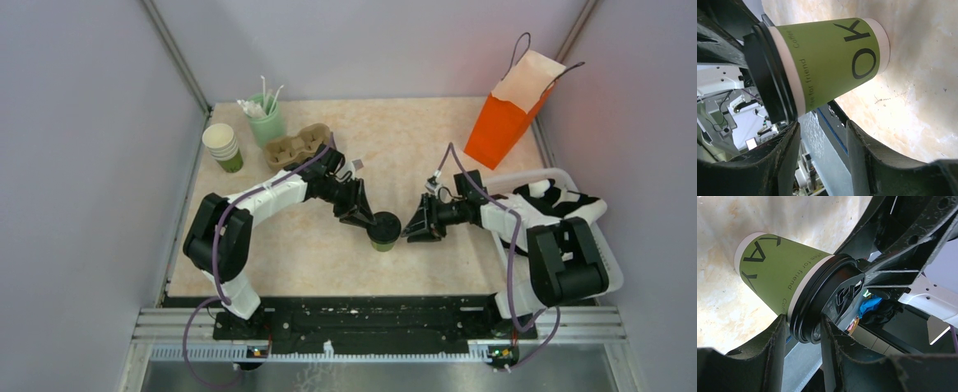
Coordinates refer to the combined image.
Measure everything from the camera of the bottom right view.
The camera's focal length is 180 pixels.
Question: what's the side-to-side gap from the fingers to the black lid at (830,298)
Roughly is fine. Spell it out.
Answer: Two centimetres right

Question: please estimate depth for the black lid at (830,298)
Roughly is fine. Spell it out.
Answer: Thirteen centimetres

